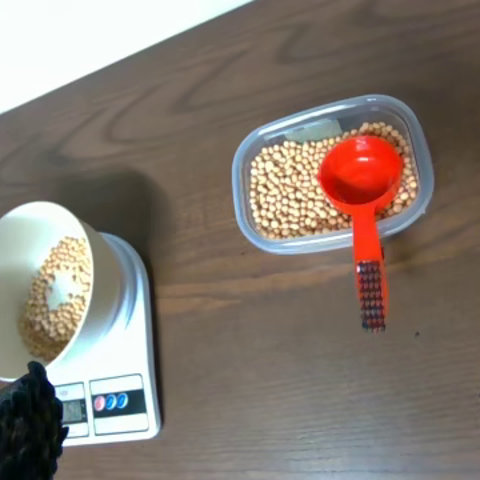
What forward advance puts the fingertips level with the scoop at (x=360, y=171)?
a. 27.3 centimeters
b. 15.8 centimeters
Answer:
a. 27.3 centimeters
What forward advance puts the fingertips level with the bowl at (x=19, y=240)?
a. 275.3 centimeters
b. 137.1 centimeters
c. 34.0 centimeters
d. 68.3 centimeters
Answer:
c. 34.0 centimeters
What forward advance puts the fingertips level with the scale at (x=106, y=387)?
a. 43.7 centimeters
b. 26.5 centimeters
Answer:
b. 26.5 centimeters
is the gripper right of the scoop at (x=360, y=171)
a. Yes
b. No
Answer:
b. No
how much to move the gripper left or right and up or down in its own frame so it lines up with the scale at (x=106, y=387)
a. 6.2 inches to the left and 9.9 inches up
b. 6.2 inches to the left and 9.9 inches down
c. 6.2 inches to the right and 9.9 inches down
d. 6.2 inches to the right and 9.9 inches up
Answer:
b. 6.2 inches to the left and 9.9 inches down
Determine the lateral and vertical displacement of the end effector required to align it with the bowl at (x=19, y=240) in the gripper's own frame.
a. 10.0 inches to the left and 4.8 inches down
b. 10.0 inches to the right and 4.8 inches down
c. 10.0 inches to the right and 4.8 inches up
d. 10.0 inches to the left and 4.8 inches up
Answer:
a. 10.0 inches to the left and 4.8 inches down
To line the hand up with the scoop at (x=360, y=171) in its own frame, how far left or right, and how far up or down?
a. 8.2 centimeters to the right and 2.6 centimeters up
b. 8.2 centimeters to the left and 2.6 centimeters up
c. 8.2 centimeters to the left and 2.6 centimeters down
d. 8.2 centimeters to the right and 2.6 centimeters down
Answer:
d. 8.2 centimeters to the right and 2.6 centimeters down
